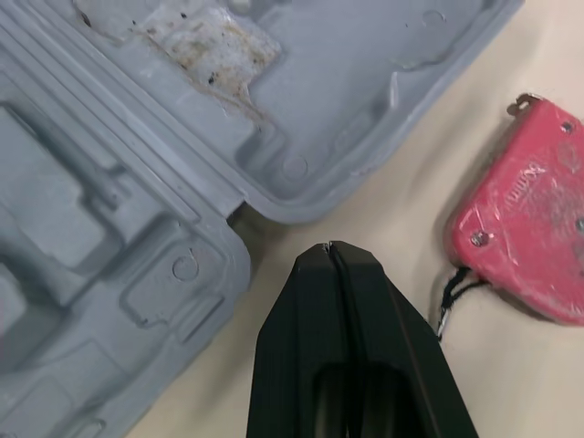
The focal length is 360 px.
Q1. please estimate depth for pixel [255, 170]
A1. 0.115 m

Q2. Are the camera and pixel [508, 220] separated by more than 0.25 m? (yes/no)
A2. no

Q3. So how far is pixel [508, 220] from pixel [27, 136]?
A3. 0.151 m

Q4. Compute the depth of pixel [443, 234] in camera coordinates.
A4. 0.119 m

